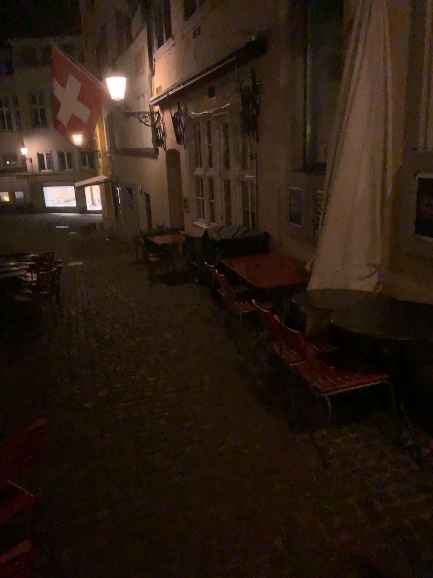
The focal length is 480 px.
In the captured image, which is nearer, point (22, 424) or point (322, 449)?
point (322, 449)

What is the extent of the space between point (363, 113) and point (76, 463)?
3.10 meters

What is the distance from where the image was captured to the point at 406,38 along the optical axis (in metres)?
3.19

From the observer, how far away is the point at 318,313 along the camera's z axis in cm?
329

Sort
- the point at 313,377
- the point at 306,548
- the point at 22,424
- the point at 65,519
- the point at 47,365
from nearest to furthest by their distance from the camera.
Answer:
the point at 306,548 → the point at 65,519 → the point at 313,377 → the point at 22,424 → the point at 47,365

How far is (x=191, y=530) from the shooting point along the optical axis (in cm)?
220

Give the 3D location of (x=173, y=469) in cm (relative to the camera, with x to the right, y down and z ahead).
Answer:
(-24, 106, 272)

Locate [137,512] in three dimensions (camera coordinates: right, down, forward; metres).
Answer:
(-0.39, 1.13, 2.37)

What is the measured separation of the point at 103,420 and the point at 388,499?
1987 mm

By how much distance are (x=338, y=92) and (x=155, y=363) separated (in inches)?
110

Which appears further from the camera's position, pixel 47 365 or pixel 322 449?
pixel 47 365

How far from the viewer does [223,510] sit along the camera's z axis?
7.60 feet

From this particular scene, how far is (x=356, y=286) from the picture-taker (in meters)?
3.79

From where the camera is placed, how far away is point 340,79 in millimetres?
3633

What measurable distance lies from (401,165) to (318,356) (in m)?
1.51

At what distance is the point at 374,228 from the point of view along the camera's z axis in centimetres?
368

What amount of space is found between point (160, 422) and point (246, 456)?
79 cm

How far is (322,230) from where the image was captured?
3654 millimetres

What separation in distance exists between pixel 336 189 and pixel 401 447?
6.27ft

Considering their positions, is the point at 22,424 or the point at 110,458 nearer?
the point at 110,458

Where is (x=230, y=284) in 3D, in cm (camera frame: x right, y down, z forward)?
(14, 2, 462)

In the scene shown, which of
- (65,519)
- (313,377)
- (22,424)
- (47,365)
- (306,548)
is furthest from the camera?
(47,365)

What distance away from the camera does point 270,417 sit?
3240mm
